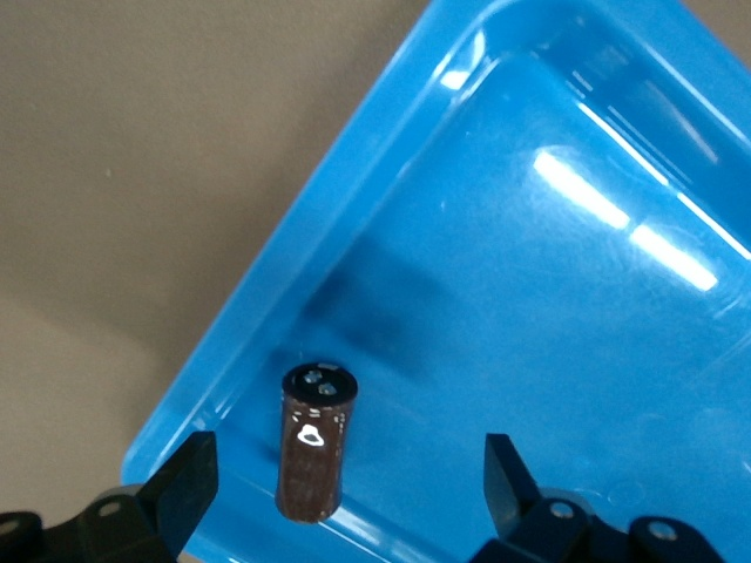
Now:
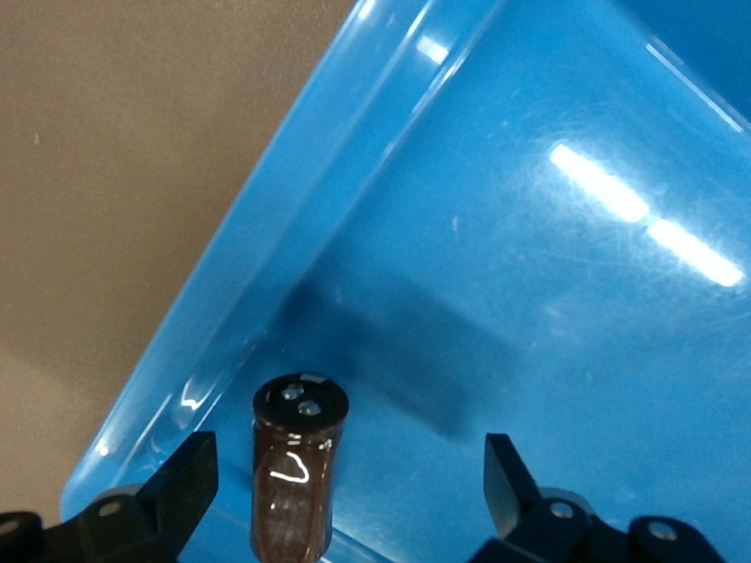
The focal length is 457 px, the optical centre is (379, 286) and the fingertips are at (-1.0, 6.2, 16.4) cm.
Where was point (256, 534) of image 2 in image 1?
[281, 492]
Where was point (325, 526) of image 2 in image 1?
[337, 487]
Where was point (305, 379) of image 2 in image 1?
[322, 367]
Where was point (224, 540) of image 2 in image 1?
[250, 503]
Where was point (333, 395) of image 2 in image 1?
[346, 380]
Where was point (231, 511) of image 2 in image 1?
[255, 481]
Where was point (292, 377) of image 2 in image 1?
[312, 365]
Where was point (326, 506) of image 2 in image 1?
[339, 470]
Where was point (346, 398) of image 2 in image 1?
[356, 382]
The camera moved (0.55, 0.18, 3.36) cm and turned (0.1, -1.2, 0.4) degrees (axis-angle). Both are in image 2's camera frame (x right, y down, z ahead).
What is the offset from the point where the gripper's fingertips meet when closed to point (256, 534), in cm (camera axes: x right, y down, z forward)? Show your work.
Same point in image 1: (281, 492)
Lens distortion: small
With the camera's turn undone = (281, 492) rotated by (-0.1, 1.2, -0.4) degrees = (292, 493)
Disparity in y = 493 - 534 = -41 px
Pixels from centre = 493 - 286 = 207 px
Depth = (focal length · move down - pixels from centre · move ahead) / disparity = (457 · 0.18 - 207 · 3.36) / (-41) = (82.26 - 695.52) / (-41) = -613.26 / (-41) = 15.0 cm
Right of the camera = (x - centre x) · depth / focal length = (256 - 379) · 15.0 / 457 = -4.0 cm
Down from the camera = (y - centre y) · depth / focal length = (534 - 286) · 15.0 / 457 = 8.1 cm
From the fingertips = (right, down, depth) - fingertips = (-4.0, 8.1, 15.0) - (-1.0, 6.2, 16.4) = (-3.0, 1.9, -1.4) cm
Between the fingers? no
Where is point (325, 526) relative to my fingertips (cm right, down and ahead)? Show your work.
Same point in image 1: (337, 487)
Lens distortion: small
With the camera's turn undone = (337, 487) rotated by (-0.1, 1.2, -0.4) degrees = (348, 488)
Disparity in y = 488 - 526 = -38 px
Pixels from centre = 488 - 286 = 202 px
Depth = (focal length · move down - pixels from centre · move ahead) / disparity = (457 · 0.18 - 202 · 3.36) / (-38) = (82.26 - 678.72) / (-38) = -596.46 / (-38) = 15.7 cm
Right of the camera = (x - centre x) · depth / focal length = (325 - 379) · 15.7 / 457 = -1.9 cm
Down from the camera = (y - centre y) · depth / focal length = (526 - 286) · 15.7 / 457 = 8.2 cm
From the fingertips = (right, down, depth) - fingertips = (-1.9, 8.2, 15.7) - (-1.0, 6.2, 16.4) = (-0.9, 2.0, -0.7) cm
Between the fingers? no
